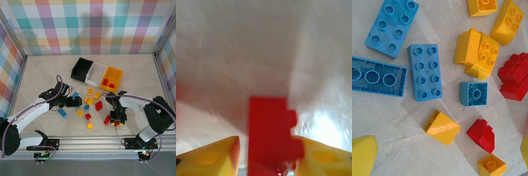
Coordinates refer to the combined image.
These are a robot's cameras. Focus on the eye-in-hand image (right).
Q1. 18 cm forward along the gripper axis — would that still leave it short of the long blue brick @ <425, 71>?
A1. no

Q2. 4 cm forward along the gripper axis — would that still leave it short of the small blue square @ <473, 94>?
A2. yes

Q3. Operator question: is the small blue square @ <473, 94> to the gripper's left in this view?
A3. no

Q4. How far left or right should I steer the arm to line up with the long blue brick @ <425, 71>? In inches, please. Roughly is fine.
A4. left 1

